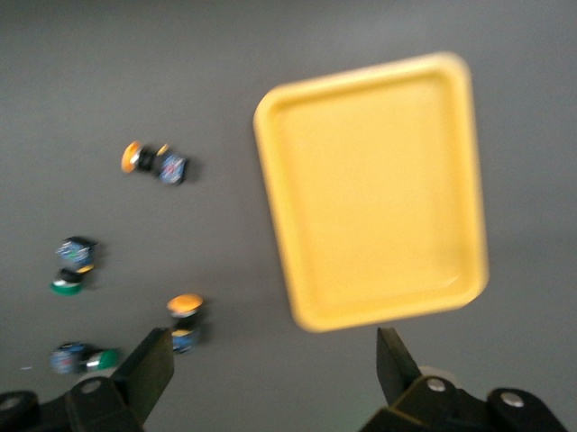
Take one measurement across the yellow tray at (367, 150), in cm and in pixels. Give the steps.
Real size ≈ 34.0 cm
Edges: (355, 71), (404, 316)
Size in the image = √((404 − 355)² + (316 − 71)²) = 250 px
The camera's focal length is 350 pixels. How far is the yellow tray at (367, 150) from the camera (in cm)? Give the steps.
Depth = focal length × real size ÷ size in the image = 350 × 34.0 ÷ 250 = 47.6 cm
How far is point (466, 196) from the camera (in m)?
0.47
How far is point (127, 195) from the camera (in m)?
0.49
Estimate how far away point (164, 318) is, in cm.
53.3
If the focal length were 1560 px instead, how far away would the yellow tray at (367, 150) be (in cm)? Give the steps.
Depth = focal length × real size ÷ size in the image = 1560 × 34.0 ÷ 250 = 212.2 cm
